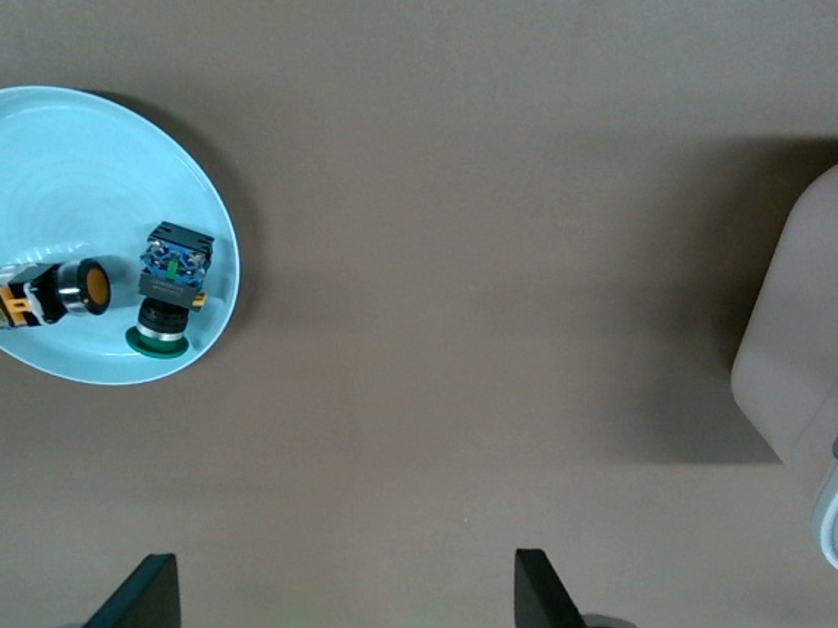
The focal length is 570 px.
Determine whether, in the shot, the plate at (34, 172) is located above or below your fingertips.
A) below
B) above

B

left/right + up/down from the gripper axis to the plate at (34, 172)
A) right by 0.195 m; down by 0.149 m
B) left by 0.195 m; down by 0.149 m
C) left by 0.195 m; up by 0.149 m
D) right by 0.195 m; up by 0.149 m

C

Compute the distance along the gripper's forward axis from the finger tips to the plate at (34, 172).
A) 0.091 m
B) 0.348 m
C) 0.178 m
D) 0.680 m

C

